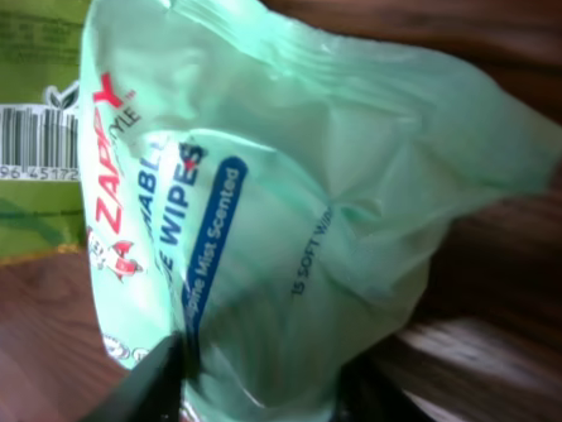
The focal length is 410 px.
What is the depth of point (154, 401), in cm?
6.9
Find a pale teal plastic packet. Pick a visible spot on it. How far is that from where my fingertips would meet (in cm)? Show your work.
Where the fingertips would meet: at (255, 359), depth ≈ 9.5 cm
Pale teal plastic packet: at (294, 145), depth ≈ 6.4 cm
Ahead = object depth − fingertip depth = 6.4 − 9.5 = -3.1 cm
Right of the fingertips ≈ 0.6 cm
Down from the fingertips ≈ -4.5 cm
Straight-line distance = √(ahead² + right² + down²) = √((-3.1)² + 0.6² + (-4.5)²) = 5.5 cm
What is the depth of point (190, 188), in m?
0.067
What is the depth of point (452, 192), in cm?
6.3
